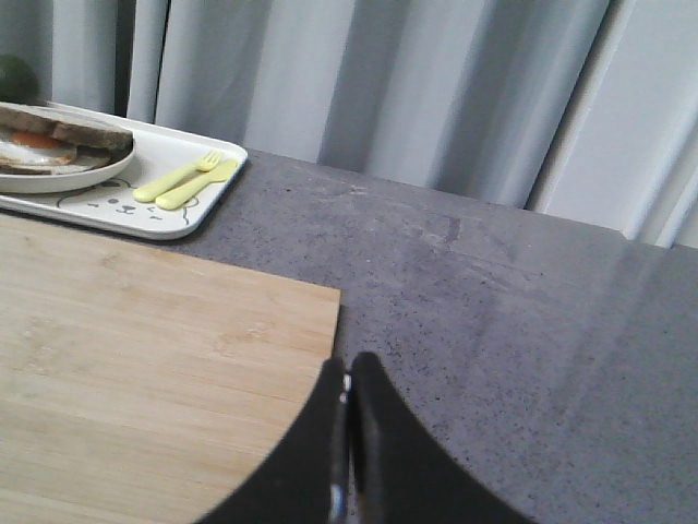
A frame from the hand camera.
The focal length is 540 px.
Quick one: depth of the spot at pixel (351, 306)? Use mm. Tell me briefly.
The distance between the lens and the spot at pixel (351, 306) is 443 mm.

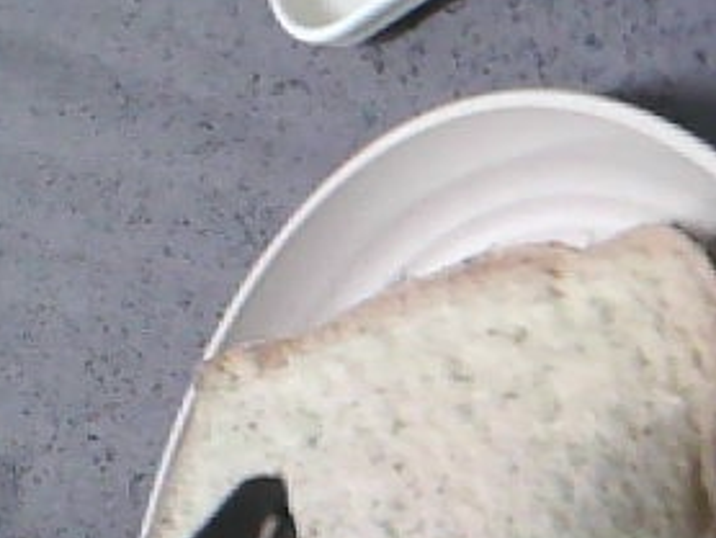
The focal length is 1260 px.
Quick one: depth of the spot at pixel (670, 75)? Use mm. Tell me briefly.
The distance between the lens and the spot at pixel (670, 75) is 219 mm.

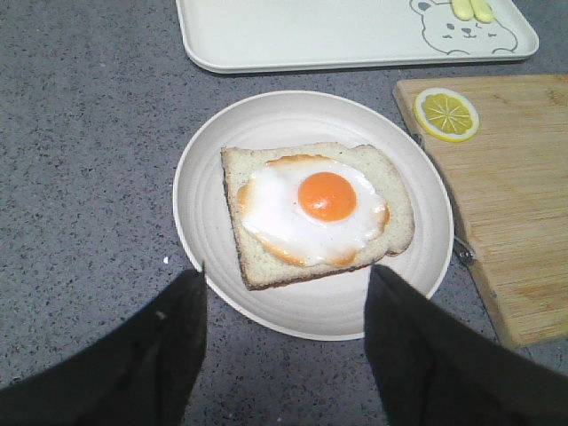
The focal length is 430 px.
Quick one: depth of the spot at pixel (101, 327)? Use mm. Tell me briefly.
The distance between the lens and the spot at pixel (101, 327) is 261 mm.

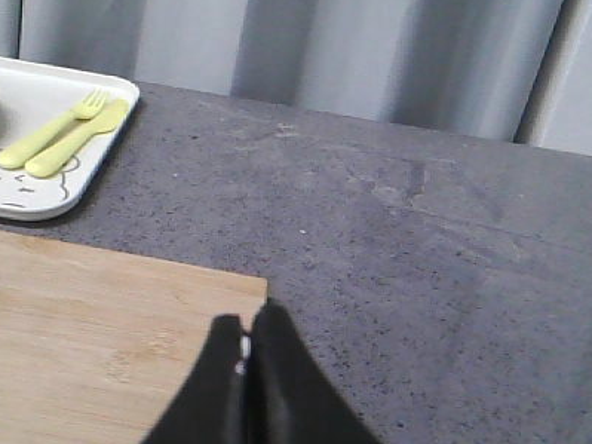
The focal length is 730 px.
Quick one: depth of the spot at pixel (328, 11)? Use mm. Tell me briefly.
The distance between the lens and the spot at pixel (328, 11) is 735 mm.

